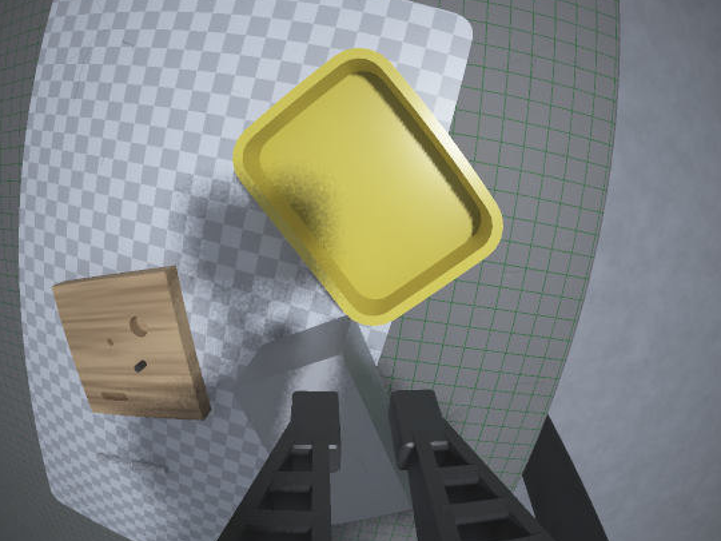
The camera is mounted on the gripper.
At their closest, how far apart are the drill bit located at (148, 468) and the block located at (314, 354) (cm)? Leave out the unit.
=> 10.9
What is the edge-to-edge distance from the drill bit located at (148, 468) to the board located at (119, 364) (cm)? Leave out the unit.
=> 4.4
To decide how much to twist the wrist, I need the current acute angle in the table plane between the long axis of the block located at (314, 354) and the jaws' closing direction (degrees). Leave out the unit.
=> 66
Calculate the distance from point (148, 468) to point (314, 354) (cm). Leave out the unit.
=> 17.2
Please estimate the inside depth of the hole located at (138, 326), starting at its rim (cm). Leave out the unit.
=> 0.8
